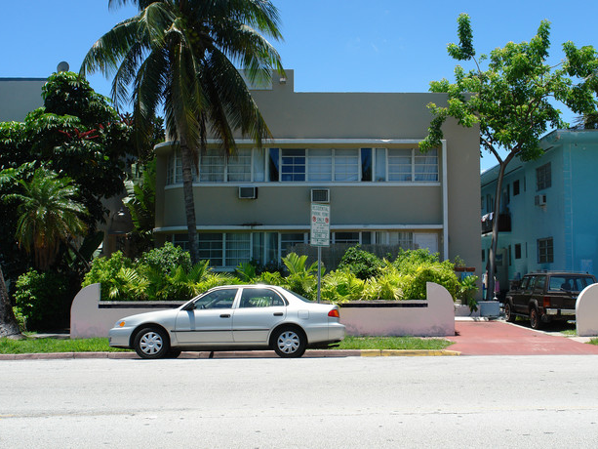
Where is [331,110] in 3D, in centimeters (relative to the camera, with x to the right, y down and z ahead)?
(112, -394, 2093)

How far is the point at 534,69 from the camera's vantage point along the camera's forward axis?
69.7ft

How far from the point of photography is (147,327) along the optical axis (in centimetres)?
1212

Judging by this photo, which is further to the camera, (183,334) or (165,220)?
(165,220)

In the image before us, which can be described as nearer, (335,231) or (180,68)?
(180,68)

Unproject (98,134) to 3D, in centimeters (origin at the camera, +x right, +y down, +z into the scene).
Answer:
(-664, -298, 1998)

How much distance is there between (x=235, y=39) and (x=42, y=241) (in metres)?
8.01

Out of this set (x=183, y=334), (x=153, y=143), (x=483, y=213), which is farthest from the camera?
(x=483, y=213)

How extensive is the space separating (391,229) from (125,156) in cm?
1010

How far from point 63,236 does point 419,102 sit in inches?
491

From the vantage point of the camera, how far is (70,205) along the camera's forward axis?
17428mm

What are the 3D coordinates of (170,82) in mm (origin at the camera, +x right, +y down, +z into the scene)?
(-3884, -4281, 18226)

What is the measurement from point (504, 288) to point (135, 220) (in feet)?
63.0

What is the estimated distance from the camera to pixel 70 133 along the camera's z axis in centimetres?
1918

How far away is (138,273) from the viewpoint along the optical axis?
16478mm

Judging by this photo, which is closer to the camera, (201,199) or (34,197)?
(34,197)

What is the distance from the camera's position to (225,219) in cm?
2086

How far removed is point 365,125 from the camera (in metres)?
20.9

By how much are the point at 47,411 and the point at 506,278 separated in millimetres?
27530

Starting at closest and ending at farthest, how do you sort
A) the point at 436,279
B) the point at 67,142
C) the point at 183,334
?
the point at 183,334
the point at 436,279
the point at 67,142

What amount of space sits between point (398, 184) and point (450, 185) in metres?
1.78

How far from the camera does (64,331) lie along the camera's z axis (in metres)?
17.4

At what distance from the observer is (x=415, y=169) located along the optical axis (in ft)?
68.8
